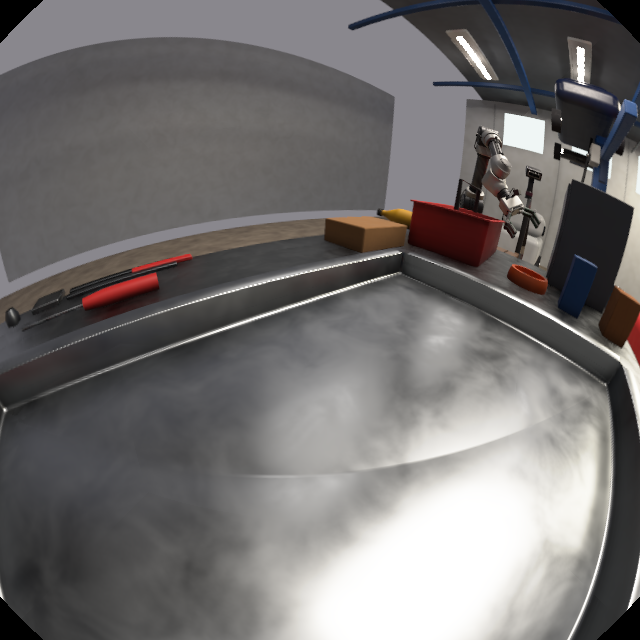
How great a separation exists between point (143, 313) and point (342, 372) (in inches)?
7.65

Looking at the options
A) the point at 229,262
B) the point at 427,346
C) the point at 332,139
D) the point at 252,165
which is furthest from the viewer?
the point at 332,139

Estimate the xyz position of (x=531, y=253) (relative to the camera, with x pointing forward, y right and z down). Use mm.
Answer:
(3268, 3694, -1161)

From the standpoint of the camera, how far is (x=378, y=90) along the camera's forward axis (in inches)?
263.96

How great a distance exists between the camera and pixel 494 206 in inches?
237.32

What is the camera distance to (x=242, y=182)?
588.6 centimetres

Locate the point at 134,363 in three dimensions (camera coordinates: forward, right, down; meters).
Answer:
(0.198, -0.179, 0.042)

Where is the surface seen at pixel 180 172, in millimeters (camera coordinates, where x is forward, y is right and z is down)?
(4727, -3321, -3512)

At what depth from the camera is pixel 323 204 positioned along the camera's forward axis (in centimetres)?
791.8

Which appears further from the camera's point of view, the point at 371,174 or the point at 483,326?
the point at 371,174

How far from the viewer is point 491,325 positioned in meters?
0.303

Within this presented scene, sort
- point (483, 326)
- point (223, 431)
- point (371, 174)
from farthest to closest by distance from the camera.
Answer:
point (371, 174), point (483, 326), point (223, 431)

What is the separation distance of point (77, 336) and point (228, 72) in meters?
7.549

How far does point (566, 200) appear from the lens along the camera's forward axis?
42.9cm

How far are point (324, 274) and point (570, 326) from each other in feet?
1.204

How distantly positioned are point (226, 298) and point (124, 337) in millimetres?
112

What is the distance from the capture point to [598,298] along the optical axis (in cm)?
42.1

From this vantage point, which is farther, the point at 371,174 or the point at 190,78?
the point at 371,174

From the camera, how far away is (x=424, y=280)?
1.343 ft

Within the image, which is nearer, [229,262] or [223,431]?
[223,431]

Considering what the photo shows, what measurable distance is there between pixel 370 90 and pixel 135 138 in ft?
26.122

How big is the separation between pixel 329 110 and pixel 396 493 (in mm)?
9088

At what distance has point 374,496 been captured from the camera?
0.401ft
